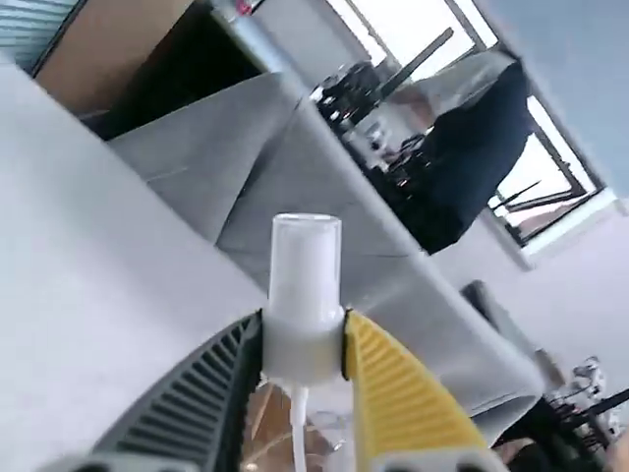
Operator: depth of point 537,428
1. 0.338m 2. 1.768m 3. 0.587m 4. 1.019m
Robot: 2
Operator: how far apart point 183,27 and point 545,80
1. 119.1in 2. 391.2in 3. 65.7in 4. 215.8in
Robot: 3
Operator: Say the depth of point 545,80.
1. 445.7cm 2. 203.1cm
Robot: 2
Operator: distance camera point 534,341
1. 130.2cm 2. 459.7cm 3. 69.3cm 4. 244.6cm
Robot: 4
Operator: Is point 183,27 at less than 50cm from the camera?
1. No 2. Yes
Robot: 1
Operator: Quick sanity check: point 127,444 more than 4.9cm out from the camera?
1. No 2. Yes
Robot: 2
